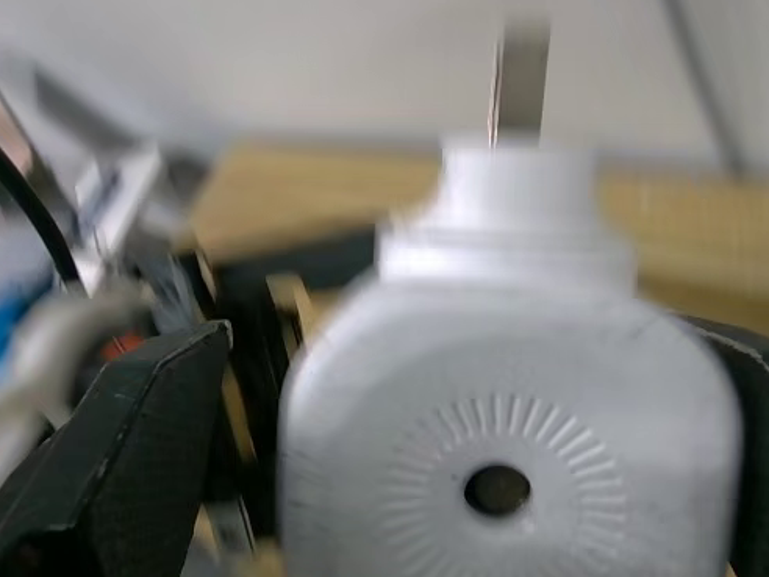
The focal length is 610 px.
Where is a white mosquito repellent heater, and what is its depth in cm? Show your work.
Location: (507, 476)
Edges: (285, 394), (733, 394)
Span in pixels = 733 - 285 = 448 px
True span ≈ 5.4 cm
Distance = focal length * true span / span in pixels = 610 * 5.4 / 448 = 7.4 cm
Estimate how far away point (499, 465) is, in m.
0.077
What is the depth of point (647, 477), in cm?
7.3
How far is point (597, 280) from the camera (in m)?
0.073
